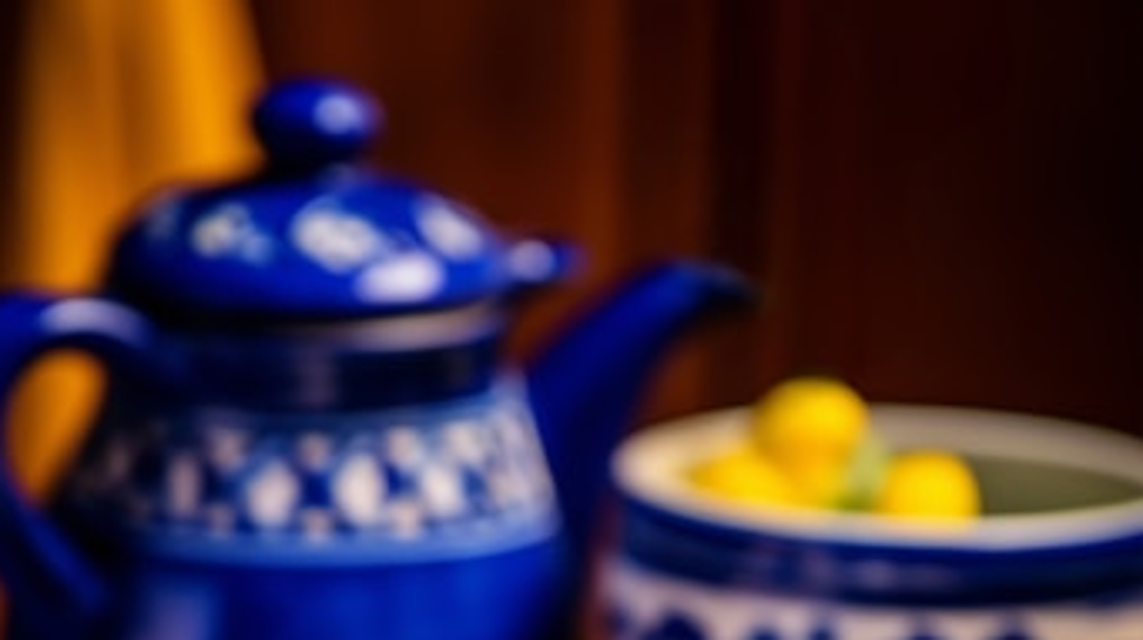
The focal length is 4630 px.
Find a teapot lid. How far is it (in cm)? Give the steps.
Location: (320, 229)
Edge pixels: (132, 226), (568, 252)
Apparent size = sqrt((568 - 132)**2 + (252 - 226)**2) = 437 px
Actual size ~ 9.5 cm
Depth = focal length * actual size / apparent size = 4630 * 9.5 / 437 = 100.7 cm
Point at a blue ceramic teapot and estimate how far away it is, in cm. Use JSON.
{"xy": [293, 557], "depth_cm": 99.7}
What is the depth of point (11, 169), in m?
1.272
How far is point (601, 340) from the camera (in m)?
1.064
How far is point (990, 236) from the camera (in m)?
1.276
